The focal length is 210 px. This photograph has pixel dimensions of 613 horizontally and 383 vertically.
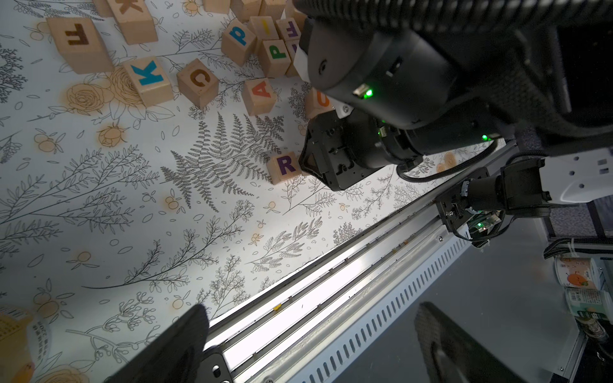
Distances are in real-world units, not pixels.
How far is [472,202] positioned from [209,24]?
526 mm

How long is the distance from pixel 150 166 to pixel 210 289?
136 millimetres

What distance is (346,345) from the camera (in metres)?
0.295

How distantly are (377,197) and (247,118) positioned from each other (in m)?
0.229

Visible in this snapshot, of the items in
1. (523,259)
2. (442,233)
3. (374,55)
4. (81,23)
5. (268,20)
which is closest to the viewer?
(374,55)

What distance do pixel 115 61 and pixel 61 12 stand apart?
0.055 meters

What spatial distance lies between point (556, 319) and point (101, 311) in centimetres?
93.7

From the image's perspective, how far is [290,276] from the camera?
27.3 centimetres

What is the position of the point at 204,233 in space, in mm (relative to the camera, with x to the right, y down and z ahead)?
(-115, 44, 237)

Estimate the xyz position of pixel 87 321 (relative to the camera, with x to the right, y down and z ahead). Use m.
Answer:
(-0.195, 0.107, 0.188)

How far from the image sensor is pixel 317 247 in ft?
0.968

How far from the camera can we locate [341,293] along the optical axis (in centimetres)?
30.3

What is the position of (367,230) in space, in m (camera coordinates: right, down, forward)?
(0.091, 0.059, 0.339)

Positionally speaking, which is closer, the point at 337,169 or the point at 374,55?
the point at 374,55

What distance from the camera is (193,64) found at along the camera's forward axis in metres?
0.227

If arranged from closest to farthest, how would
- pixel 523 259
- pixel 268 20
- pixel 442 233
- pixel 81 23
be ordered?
pixel 81 23, pixel 268 20, pixel 442 233, pixel 523 259

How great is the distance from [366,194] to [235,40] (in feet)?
0.863

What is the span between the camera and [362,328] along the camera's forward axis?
1.013ft

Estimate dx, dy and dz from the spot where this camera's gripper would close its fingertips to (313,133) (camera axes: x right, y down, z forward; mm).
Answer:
(4, -98, 95)

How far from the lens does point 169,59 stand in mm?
245

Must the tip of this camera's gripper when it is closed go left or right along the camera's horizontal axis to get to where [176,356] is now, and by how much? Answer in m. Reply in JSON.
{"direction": "left", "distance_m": 0.048}

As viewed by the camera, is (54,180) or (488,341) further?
(488,341)

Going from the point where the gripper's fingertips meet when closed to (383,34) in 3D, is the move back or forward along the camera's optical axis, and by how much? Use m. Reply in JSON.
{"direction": "back", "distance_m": 0.023}

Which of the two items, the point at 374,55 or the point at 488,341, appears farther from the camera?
the point at 488,341

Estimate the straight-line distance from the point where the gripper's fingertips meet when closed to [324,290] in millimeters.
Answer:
214

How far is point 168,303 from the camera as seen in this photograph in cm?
21.4

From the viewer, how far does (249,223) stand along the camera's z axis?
25.9 cm
